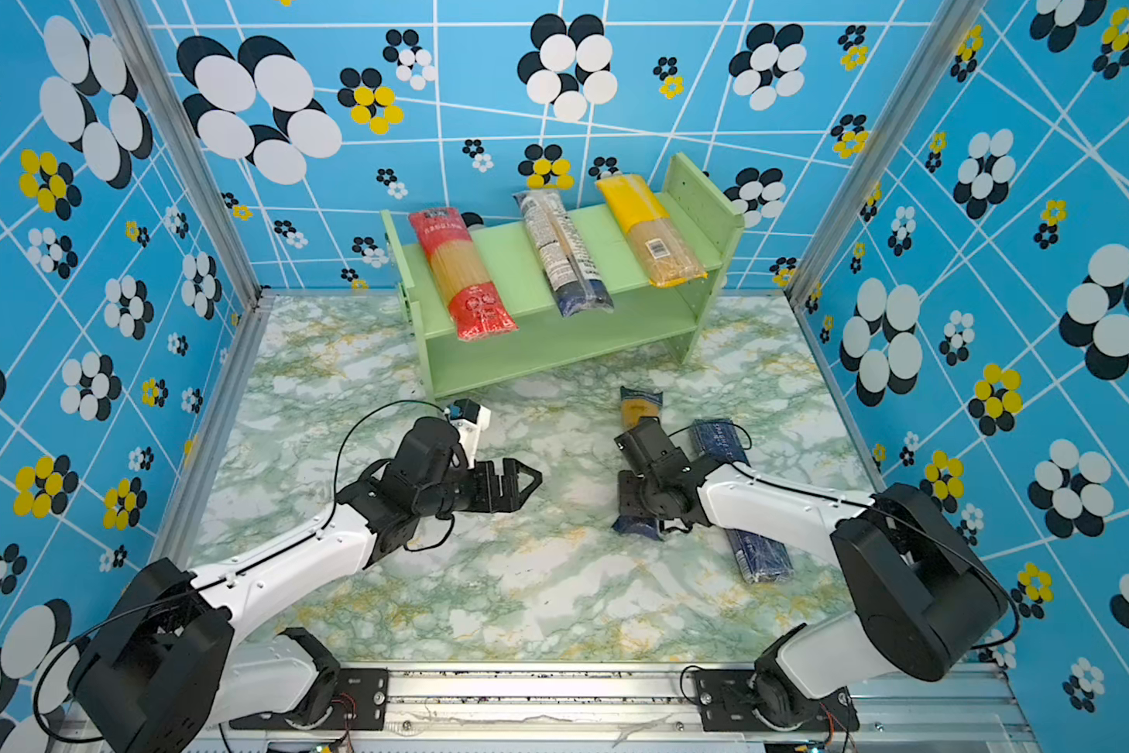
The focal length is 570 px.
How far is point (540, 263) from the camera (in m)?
0.872
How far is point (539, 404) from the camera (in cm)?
105.0
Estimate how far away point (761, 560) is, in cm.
82.7
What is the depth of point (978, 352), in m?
0.825
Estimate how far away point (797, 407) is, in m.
1.042
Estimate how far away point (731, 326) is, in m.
1.163
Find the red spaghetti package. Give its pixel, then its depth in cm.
(476, 308), 76.9 cm
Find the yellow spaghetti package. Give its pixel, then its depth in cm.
(669, 261), 84.5 cm
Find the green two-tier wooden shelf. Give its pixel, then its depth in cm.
(654, 324), 99.1 cm
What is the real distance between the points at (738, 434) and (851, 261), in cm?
42.0
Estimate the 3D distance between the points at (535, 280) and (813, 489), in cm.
46.5
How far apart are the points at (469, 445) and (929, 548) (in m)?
0.482
